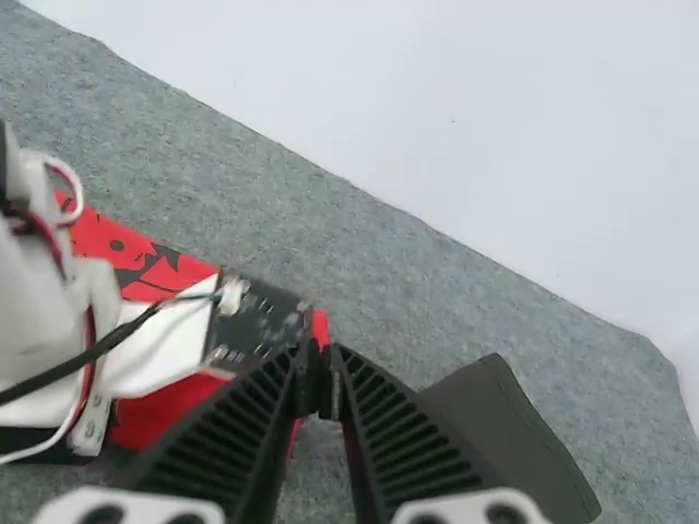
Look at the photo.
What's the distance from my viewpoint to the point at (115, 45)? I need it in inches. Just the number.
22.0
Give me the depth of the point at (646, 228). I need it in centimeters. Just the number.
58.4
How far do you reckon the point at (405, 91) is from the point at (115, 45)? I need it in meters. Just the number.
0.334
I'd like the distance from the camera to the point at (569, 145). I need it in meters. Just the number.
0.541
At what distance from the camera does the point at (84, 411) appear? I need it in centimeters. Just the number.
15.8
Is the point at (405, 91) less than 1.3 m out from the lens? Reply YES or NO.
YES
